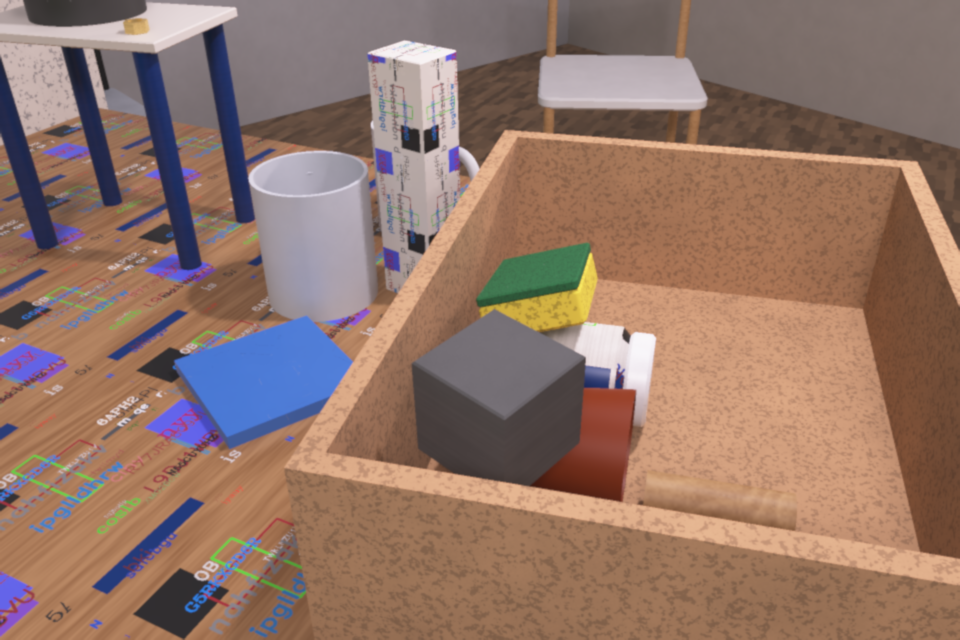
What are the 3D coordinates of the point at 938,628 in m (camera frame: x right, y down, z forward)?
(0.162, 0.109, 0.301)

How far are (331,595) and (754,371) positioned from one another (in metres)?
0.345

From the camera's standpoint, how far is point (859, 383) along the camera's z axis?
0.579 meters

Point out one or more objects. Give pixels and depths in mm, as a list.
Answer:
- mug (315, 234): 619 mm
- nut (136, 26): 638 mm

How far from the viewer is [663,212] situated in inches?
25.95

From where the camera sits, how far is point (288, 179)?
2.226 ft

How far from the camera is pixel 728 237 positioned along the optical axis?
65.7 centimetres

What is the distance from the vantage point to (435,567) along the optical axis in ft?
1.153

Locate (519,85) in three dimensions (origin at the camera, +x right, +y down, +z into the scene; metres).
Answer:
(0.177, -1.051, 3.820)

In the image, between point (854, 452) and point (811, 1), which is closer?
point (854, 452)

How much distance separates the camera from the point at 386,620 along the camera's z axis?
379 mm

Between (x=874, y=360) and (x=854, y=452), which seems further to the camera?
(x=874, y=360)

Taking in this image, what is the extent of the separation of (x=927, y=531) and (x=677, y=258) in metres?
0.291

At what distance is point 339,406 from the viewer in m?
0.376

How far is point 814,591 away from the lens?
30.7 centimetres

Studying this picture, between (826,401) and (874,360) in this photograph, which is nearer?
(826,401)

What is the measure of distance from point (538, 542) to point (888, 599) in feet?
0.411

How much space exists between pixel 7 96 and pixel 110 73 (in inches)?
101.39
